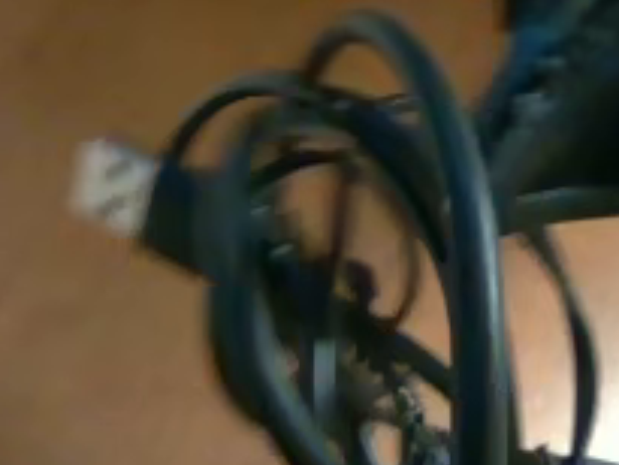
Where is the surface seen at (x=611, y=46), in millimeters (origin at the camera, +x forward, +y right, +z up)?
(209, 67, 41)

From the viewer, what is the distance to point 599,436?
1.782ft

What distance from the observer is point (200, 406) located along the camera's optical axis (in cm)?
51.3

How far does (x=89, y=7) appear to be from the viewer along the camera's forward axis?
65.8 cm

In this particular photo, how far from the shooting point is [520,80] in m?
0.214

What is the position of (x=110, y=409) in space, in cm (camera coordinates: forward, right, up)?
(50.4, -9.2, -8.4)

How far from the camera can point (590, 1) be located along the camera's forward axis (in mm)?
220

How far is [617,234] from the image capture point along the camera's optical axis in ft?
2.085

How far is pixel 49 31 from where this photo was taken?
2.097 feet

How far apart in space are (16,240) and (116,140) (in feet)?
0.283

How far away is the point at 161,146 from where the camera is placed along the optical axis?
60.4 cm

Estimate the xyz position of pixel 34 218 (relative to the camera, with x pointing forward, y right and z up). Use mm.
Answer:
(560, -143, 9)

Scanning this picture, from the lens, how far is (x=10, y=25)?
636 mm
